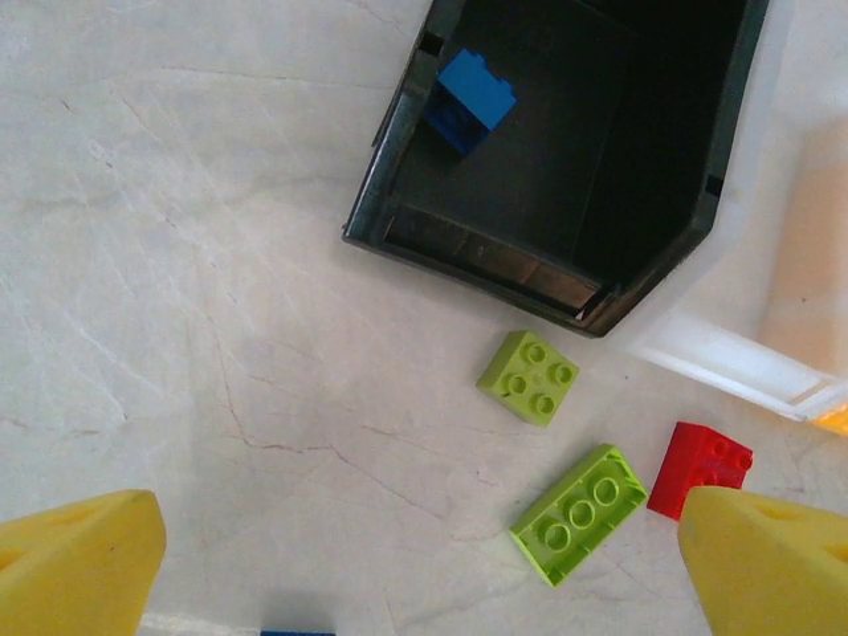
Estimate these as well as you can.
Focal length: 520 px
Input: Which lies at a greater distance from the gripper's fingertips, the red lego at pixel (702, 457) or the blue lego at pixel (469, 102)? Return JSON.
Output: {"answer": "red lego"}
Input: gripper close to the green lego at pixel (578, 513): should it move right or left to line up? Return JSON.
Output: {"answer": "right"}
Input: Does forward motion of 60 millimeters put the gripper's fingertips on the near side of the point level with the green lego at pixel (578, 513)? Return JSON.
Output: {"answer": true}
